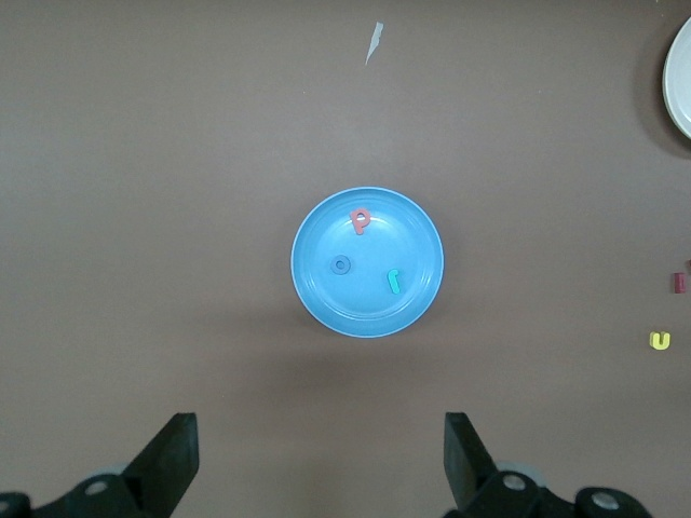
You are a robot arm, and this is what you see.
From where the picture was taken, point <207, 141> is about 55 centimeters away.
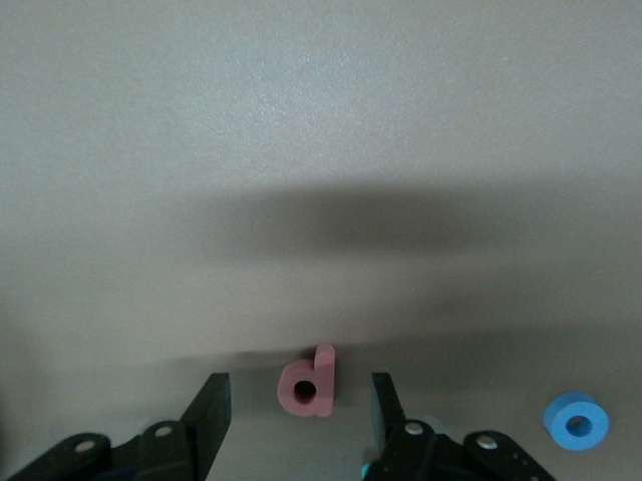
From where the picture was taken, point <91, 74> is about 15 centimeters away.
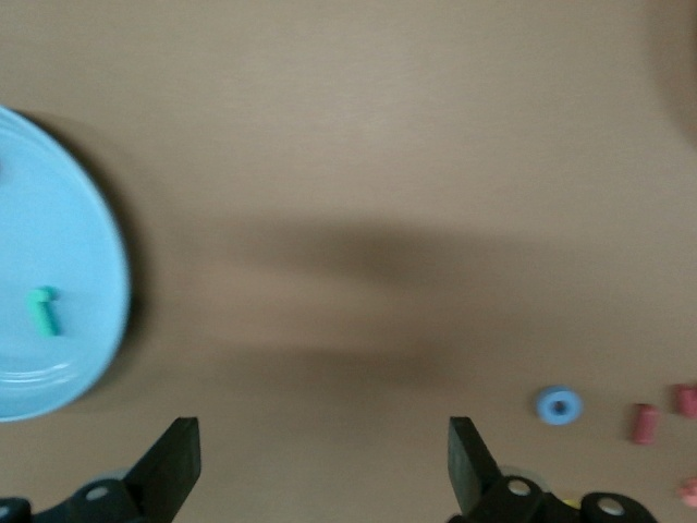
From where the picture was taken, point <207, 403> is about 29 centimeters away.
